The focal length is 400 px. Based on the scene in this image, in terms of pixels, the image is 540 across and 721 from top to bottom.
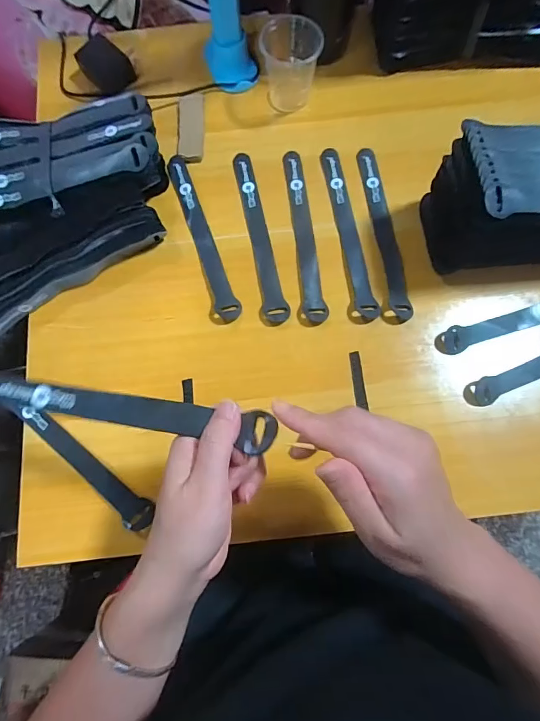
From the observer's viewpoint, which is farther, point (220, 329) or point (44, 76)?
point (44, 76)

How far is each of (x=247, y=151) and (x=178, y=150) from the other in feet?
0.262

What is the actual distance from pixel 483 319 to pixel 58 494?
0.436 metres

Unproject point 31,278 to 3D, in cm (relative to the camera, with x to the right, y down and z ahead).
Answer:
(-23.4, -8.0, 39.5)

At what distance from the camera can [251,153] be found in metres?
0.465

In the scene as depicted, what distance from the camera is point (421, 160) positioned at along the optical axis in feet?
1.485

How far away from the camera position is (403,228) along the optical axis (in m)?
0.432

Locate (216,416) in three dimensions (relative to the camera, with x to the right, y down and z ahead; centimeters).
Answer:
(-3.2, 3.4, 24.2)

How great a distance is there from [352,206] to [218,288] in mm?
175

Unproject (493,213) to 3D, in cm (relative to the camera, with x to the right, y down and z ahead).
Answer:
(17.5, -11.5, 31.4)

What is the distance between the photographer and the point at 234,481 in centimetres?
25.4

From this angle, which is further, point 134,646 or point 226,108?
point 226,108

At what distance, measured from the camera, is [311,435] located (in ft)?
0.725

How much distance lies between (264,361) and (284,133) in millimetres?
283

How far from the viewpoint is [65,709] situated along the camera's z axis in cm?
24.0

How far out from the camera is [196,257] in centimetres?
42.2

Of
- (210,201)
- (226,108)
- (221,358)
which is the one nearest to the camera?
(221,358)

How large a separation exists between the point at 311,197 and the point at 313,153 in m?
0.062

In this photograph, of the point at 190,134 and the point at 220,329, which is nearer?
the point at 220,329

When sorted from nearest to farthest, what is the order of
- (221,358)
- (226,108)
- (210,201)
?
(221,358) < (210,201) < (226,108)

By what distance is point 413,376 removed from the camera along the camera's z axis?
384mm

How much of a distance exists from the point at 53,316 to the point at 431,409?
38.1 cm

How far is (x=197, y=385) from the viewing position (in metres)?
0.387
